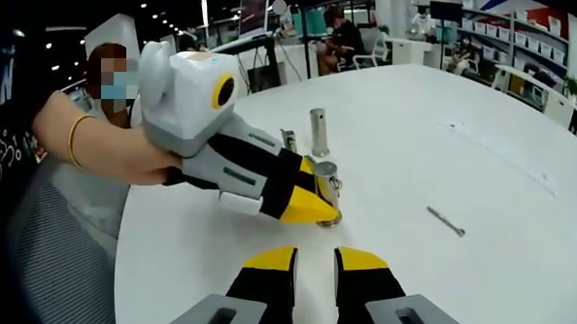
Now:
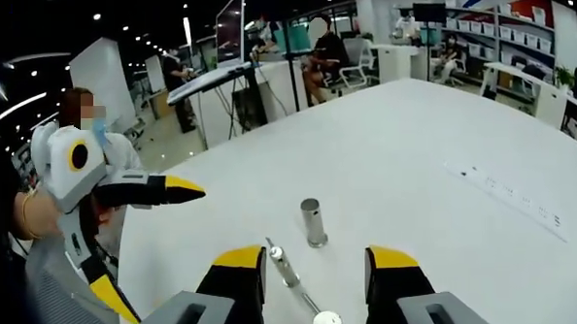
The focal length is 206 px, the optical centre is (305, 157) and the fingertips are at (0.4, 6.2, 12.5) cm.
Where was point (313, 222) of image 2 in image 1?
[319, 134]
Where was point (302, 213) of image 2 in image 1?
[310, 124]
